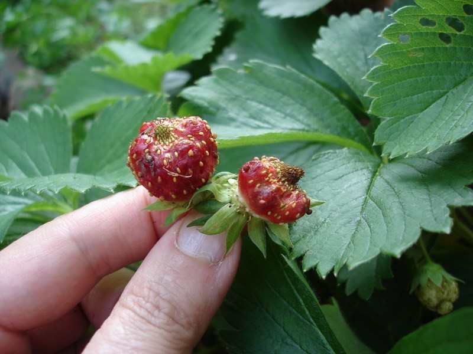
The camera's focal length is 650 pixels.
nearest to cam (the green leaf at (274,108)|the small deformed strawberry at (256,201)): small deformed strawberry
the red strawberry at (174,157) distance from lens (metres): 0.169
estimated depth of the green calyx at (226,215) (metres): 0.172
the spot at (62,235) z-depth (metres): 0.202
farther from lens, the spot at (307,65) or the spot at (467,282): spot at (307,65)
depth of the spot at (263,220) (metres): 0.176
